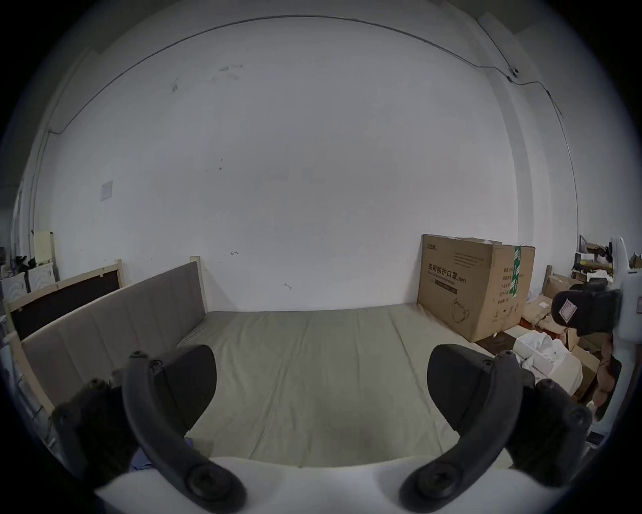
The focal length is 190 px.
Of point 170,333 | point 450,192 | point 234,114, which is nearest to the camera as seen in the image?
point 170,333

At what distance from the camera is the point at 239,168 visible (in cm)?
102.5

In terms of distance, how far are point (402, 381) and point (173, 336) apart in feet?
3.39

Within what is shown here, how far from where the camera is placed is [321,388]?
555mm

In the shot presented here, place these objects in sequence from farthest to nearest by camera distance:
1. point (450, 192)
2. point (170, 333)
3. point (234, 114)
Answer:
point (450, 192) > point (234, 114) > point (170, 333)

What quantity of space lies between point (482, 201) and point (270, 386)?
6.398 feet

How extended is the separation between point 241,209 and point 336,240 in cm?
61.5

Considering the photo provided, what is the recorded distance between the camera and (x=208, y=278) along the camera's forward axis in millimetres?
1115

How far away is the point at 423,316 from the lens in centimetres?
104.5

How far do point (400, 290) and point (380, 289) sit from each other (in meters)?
0.16

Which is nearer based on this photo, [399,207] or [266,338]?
[266,338]

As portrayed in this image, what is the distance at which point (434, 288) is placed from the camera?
1.09m

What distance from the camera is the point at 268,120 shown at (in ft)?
3.22

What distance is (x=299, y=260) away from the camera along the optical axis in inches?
45.63

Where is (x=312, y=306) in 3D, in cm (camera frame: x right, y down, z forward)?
(-5.6, 31.6, 121.7)

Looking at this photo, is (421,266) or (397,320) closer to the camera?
(397,320)

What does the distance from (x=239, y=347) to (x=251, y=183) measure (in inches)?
36.00

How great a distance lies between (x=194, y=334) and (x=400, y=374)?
1.02 metres

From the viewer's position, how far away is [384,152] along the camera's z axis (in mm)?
1089

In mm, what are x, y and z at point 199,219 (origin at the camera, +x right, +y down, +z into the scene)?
(-786, -246, 1048)

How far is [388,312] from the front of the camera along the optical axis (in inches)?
45.25

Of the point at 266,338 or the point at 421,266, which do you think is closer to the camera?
the point at 266,338

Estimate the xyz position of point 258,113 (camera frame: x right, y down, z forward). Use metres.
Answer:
(-0.408, -0.943, 0.963)
